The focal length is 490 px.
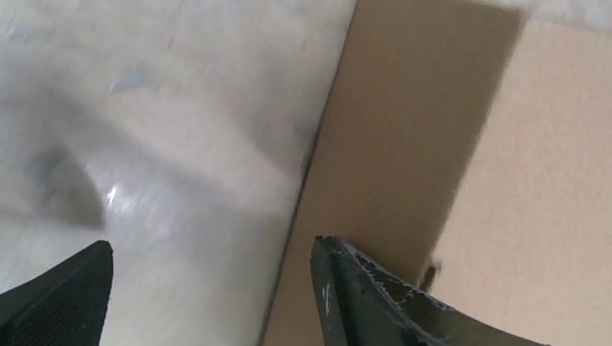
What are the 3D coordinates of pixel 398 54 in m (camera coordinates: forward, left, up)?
(0.135, -0.025, 0.032)

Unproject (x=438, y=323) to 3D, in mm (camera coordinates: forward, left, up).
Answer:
(87, -22, -26)

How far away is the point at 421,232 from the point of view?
128 mm

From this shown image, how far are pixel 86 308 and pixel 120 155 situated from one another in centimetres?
4.7

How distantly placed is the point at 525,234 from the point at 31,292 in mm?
128

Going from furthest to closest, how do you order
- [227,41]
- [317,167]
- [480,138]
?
[317,167]
[227,41]
[480,138]

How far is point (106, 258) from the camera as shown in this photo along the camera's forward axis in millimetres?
130

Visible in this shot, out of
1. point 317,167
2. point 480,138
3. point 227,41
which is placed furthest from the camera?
point 317,167

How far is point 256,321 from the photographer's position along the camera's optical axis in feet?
0.663

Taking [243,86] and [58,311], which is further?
[243,86]

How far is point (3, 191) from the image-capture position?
12.9cm

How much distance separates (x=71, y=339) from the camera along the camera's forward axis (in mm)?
101

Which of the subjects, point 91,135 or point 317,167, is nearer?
point 91,135

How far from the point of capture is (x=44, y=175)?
0.433 ft

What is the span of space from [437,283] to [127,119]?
96 millimetres

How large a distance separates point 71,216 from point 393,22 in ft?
0.363

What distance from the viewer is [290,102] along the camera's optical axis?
0.518 ft

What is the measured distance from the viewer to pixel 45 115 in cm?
12.4

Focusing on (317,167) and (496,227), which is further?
(317,167)

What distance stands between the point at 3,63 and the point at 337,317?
105 mm

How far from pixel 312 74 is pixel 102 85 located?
6.5 cm

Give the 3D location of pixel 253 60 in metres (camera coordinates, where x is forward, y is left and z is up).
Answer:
(0.145, 0.016, 0.034)

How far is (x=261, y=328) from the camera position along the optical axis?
0.205 metres
